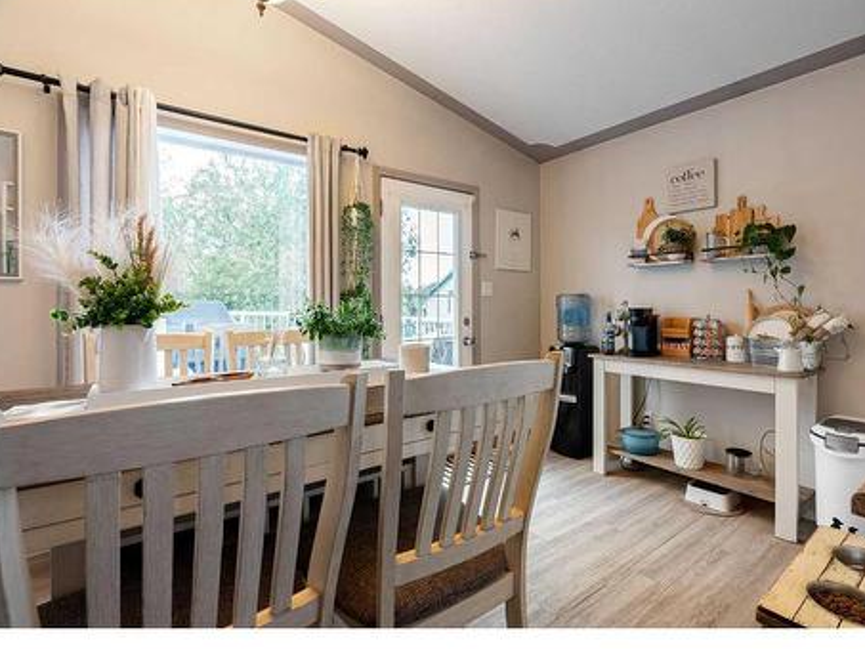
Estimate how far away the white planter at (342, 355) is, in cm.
166.0
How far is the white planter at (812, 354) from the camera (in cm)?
232.0
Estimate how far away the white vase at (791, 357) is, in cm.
227.7
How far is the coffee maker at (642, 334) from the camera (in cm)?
299.6
